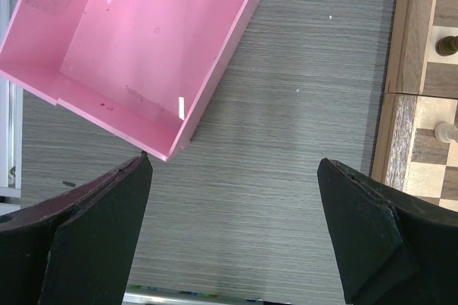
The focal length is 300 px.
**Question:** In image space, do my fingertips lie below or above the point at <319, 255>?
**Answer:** above

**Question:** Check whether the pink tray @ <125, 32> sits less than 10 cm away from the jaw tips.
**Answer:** nope

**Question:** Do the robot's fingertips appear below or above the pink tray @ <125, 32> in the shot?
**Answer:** below

